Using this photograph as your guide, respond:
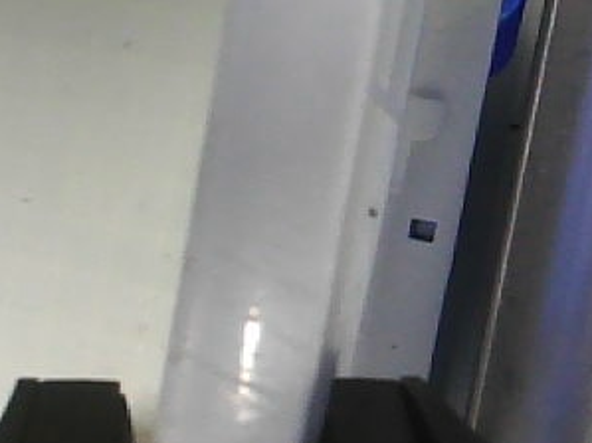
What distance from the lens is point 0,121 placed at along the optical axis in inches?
12.89

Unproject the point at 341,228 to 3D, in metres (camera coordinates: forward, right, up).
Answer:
(0.096, 0.004, -0.001)

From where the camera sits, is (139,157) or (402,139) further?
(139,157)

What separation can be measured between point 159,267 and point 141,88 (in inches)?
2.40

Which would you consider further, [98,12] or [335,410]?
[98,12]

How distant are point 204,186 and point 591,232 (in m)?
0.21

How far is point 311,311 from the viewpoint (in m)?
0.10

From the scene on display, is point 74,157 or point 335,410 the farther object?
point 74,157

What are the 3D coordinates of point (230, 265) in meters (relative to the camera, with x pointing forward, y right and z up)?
(0.097, -0.006, -0.004)

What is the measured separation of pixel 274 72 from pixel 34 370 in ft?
0.85

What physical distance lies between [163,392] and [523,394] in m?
0.21

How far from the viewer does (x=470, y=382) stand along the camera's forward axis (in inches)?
11.57

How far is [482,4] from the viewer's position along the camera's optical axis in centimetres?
23.9

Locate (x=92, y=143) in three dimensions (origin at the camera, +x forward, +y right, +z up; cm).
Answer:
(32.5, -6.8, 2.6)

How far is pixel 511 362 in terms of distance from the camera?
28.9 centimetres

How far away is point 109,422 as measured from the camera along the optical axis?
0.10m

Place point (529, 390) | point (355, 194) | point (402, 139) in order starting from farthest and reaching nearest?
1. point (529, 390)
2. point (402, 139)
3. point (355, 194)

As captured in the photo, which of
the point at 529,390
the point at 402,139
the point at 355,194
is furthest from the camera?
the point at 529,390

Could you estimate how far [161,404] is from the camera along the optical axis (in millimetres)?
97

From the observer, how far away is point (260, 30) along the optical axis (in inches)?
3.81

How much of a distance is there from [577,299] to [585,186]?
33 millimetres

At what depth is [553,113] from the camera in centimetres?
29.9
